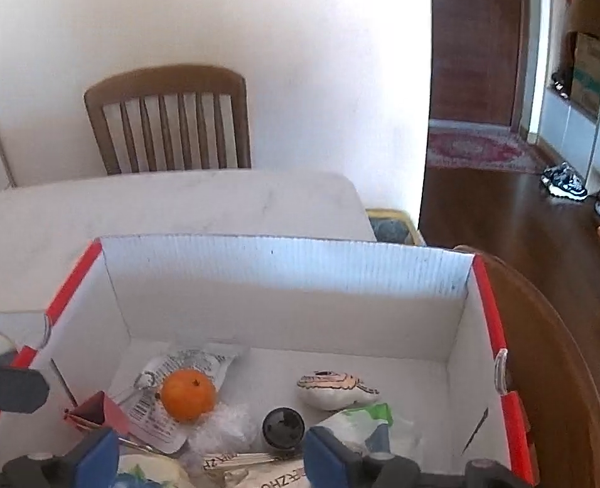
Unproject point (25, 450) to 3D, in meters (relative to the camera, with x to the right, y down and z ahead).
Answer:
(-0.161, 0.119, 0.223)

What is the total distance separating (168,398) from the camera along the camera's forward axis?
28.8cm

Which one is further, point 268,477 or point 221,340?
point 221,340

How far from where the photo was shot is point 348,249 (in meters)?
0.318

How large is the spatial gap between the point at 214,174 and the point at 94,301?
358 millimetres

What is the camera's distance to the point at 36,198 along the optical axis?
0.636m

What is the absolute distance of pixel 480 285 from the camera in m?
0.287

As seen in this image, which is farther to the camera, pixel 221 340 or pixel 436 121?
pixel 436 121

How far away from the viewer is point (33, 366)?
238mm

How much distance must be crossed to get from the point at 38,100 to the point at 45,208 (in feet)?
2.660

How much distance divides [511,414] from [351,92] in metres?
1.153

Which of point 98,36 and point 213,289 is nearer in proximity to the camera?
point 213,289

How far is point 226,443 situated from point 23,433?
13.1 cm

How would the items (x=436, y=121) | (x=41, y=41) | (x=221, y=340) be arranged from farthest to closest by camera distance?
(x=436, y=121) → (x=41, y=41) → (x=221, y=340)

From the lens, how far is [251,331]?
369 mm

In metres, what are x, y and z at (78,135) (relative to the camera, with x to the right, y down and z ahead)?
(-0.644, -0.350, 1.274)

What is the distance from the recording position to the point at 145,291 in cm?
35.6

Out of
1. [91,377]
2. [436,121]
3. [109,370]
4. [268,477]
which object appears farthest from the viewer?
[436,121]

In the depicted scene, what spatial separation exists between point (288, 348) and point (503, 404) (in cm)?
20.0

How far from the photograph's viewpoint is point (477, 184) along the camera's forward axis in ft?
7.542

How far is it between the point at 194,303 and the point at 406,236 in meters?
1.083

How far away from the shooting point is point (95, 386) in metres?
0.316

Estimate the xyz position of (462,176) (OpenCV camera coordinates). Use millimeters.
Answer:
(862, -374, 2365)
